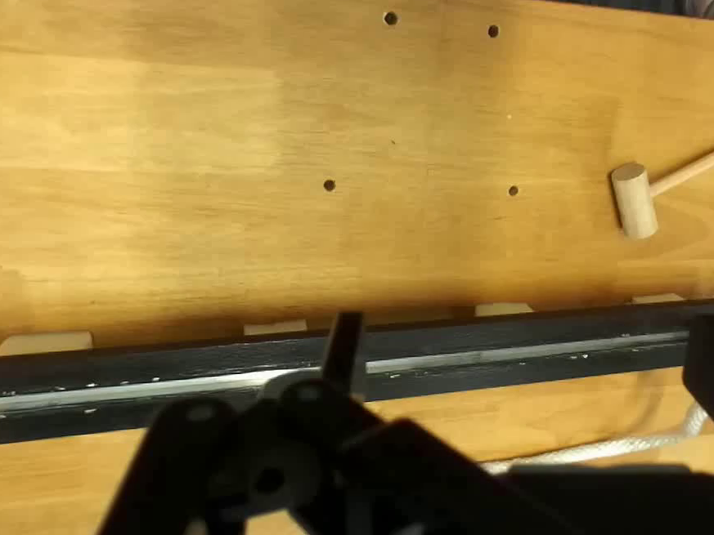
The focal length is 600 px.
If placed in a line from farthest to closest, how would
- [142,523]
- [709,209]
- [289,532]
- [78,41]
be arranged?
[289,532], [709,209], [78,41], [142,523]

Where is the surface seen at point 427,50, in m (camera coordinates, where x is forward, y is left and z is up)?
(0.453, -0.054, 0.165)

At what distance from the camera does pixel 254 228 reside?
488mm

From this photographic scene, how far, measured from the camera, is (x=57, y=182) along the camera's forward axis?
0.451 m

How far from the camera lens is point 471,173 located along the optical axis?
0.499 metres

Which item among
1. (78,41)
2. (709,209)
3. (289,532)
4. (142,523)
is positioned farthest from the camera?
(289,532)

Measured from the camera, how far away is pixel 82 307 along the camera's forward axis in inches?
19.33

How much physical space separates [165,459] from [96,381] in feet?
1.288

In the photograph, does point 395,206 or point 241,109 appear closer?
point 241,109

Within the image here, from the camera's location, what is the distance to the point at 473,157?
0.493 meters

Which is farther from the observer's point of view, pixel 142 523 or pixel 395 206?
pixel 395 206

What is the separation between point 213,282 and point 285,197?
92 mm

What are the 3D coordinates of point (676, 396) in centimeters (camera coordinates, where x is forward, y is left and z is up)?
(64.9, -36.3, -14.7)

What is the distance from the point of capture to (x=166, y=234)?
0.479 metres

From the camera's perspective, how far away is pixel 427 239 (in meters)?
0.517

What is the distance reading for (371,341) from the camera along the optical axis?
48.3 cm

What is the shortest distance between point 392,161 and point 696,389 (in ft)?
1.182

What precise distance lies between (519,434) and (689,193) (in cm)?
30.0

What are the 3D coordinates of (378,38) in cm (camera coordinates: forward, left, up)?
(44.5, -1.6, 16.9)

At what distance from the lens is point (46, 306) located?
19.16 inches

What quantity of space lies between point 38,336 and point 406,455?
1.547ft

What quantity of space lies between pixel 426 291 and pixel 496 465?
231 millimetres
